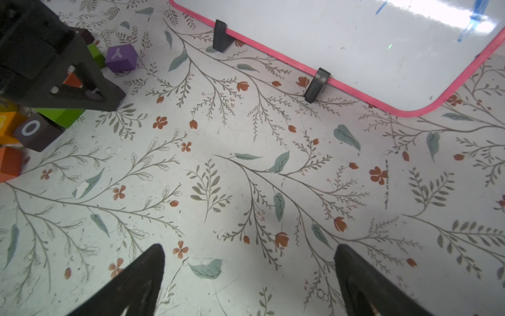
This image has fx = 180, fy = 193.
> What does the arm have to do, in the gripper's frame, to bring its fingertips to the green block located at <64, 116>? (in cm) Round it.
21 centimeters left / 4 centimeters up / 13 centimeters forward
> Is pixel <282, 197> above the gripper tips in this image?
yes
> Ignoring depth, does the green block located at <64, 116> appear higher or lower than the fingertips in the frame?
higher
